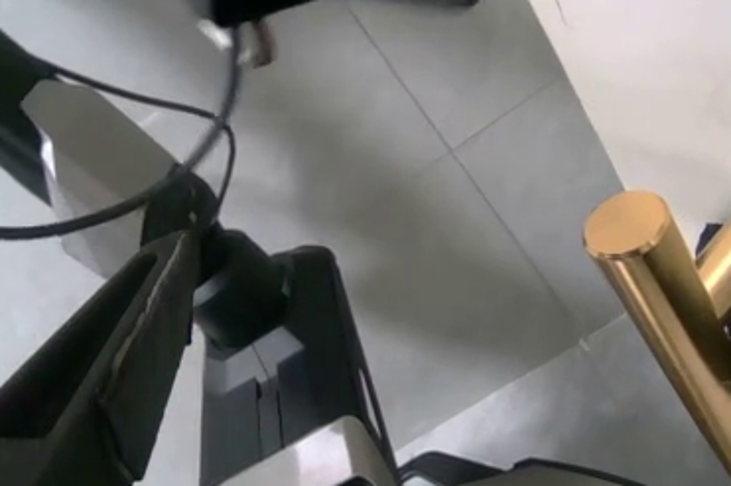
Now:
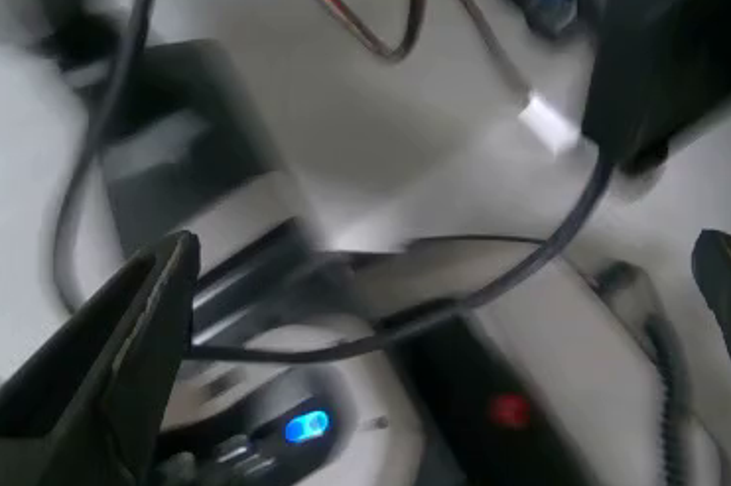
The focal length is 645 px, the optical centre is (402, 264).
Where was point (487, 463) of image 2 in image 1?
out of view
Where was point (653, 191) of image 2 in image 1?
out of view
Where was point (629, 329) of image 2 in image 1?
out of view
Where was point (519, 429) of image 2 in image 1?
out of view
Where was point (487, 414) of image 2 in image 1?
out of view
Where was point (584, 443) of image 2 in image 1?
out of view
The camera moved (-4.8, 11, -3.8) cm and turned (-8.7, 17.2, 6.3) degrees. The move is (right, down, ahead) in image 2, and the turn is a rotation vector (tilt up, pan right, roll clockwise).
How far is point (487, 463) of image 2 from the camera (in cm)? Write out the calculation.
In image 1: out of view, so can't triangulate
Depth by eye ≈ 56.2 cm
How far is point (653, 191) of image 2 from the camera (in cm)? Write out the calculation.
In image 1: out of view, so can't triangulate
Depth by eye ≈ 80.6 cm
